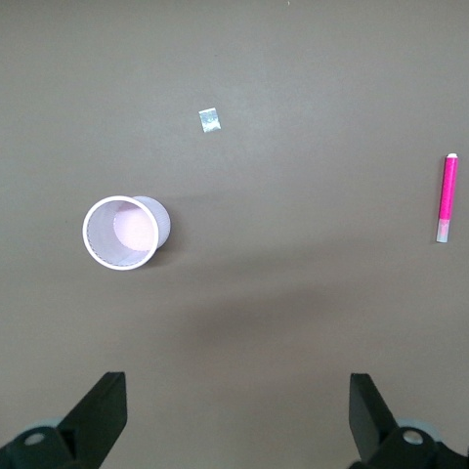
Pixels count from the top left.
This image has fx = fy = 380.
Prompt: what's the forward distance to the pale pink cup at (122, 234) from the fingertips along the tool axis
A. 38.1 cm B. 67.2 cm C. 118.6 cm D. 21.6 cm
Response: A.

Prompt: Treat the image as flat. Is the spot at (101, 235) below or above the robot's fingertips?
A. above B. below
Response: A.

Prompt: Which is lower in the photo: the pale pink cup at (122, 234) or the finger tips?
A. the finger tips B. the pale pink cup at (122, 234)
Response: A.

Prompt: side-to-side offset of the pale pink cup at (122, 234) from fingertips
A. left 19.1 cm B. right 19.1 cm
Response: A.

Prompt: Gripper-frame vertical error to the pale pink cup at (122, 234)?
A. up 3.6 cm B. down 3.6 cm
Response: A.

